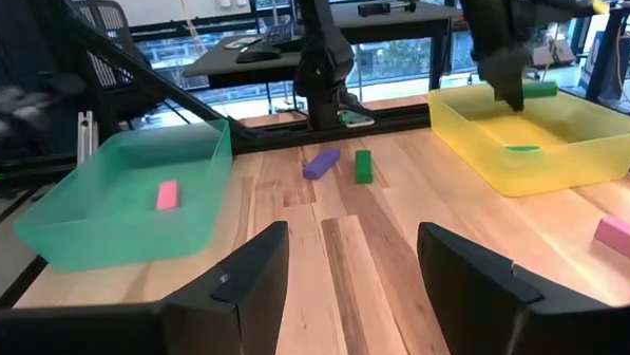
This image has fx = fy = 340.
What is the depth value of the yellow tray at x=576, y=154?
37.9 cm
Work out whether the surface at x=460, y=246 or the pink block at x=167, y=193 is the more distant one.
the pink block at x=167, y=193
I'm trying to figure out how much farther back the surface at x=423, y=95 is than the green block at x=540, y=89. Any idea?
17.5 cm
What's the depth of the surface at x=289, y=82 in this frame?
96.9 cm
